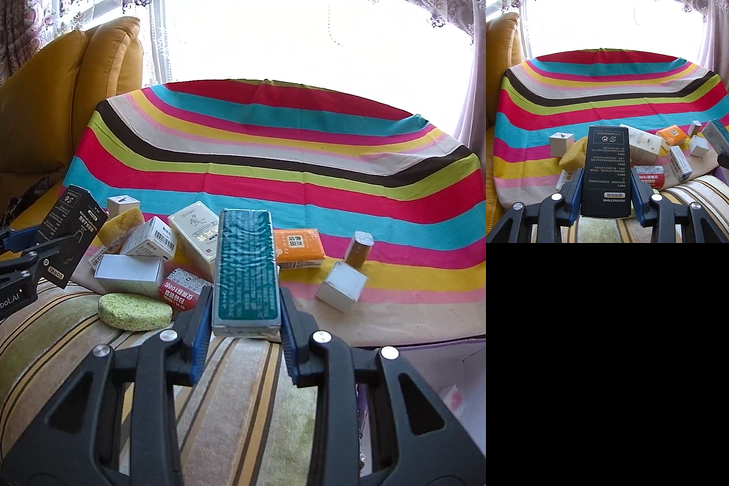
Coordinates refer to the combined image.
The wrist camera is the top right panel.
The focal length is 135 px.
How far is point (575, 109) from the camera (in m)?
0.416
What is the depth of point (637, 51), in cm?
58.4
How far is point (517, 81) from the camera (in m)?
0.338
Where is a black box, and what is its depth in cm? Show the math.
Location: (606, 170)
Edges: (584, 171), (630, 173)
Span in pixels = √((630 - 584)² + (173 - 171)²) = 46 px
True span ≈ 3.7 cm
Distance = focal length × true span / span in pixels = 135 × 3.7 / 46 = 10.9 cm
